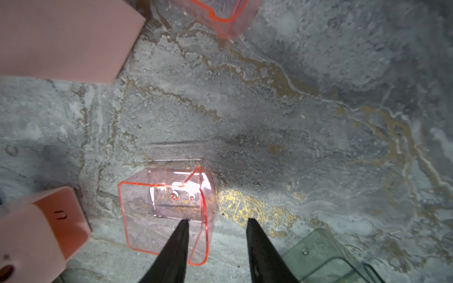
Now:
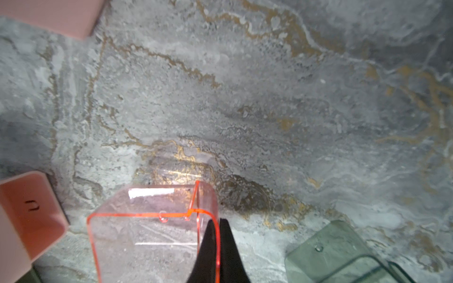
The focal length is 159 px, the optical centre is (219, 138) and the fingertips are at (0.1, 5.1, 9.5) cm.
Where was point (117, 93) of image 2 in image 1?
[136, 123]
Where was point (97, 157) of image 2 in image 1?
[118, 174]
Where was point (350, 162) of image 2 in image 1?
[328, 180]
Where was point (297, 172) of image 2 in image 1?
[284, 188]
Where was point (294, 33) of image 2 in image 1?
[279, 79]
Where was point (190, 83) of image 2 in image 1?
[197, 116]
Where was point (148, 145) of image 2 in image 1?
[161, 165]
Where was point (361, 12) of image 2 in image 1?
[329, 66]
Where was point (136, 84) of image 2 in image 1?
[153, 116]
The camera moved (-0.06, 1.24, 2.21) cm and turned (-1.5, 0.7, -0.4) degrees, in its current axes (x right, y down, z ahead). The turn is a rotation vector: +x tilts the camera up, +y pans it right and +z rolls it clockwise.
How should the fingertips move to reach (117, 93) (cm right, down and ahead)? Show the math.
In image 1: (136, 123)
Lens distortion: small
Without the rotation = (136, 123) rotated by (1.5, -0.7, 0.4) degrees = (133, 118)
Shift in y = 118 - 93 = 25 px
Pixels from centre = 118 - 138 = -20 px
Depth = (focal length * move down - pixels from centre * move ahead) / shift = (159 * 1.24 - (-20) * 2.21) / 25 = (197.16 - (-44.2)) / 25 = 241.36 / 25 = 9.7 cm
Right of the camera ~ -6.2 cm
Down from the camera ~ -2.5 cm
Offset = (right, down, depth) - fingertips = (-6.2, -2.5, 9.7) - (0.1, 5.1, 9.5) = (-6.3, -7.6, 0.2) cm
Between the fingers? no
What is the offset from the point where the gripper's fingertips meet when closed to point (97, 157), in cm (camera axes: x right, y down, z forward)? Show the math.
In image 1: (118, 174)
Lens distortion: small
Without the rotation = (118, 174) rotated by (1.5, -0.7, 0.4) degrees = (116, 169)
Shift in x = 116 - 97 = 19 px
Pixels from centre = 116 - 219 = -103 px
Depth = (focal length * move right - pixels from centre * move ahead) / shift = (159 * (-0.06) - (-103) * 2.21) / 19 = (-9.54 - (-227.63)) / 19 = 218.09 / 19 = 11.5 cm
Right of the camera = (x - centre x) * depth / focal length = (97 - 219) * 11.5 / 159 = -8.8 cm
Down from the camera = (y - centre y) * depth / focal length = (157 - 138) * 11.5 / 159 = 1.4 cm
Offset = (right, down, depth) - fingertips = (-8.8, 1.4, 11.5) - (0.1, 5.1, 9.5) = (-8.9, -3.7, 2.0) cm
Between the fingers? no
